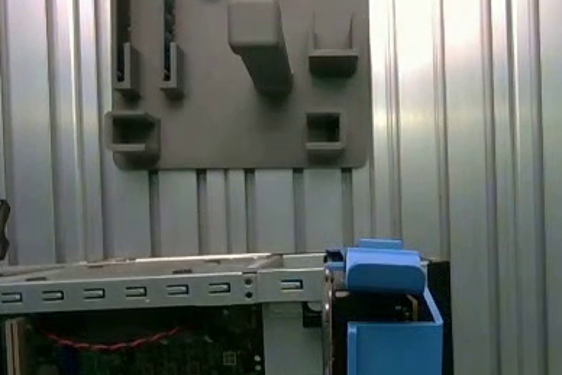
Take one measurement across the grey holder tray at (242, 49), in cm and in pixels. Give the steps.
True size: about 20.2 cm
Opposite edges: (114, 30), (369, 27)
Size in pixels = sqrt((369 - 114)^2 + (30 - 27)^2) = 255 px
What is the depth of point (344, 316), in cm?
12.3
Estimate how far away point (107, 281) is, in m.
0.299
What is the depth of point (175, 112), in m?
0.463
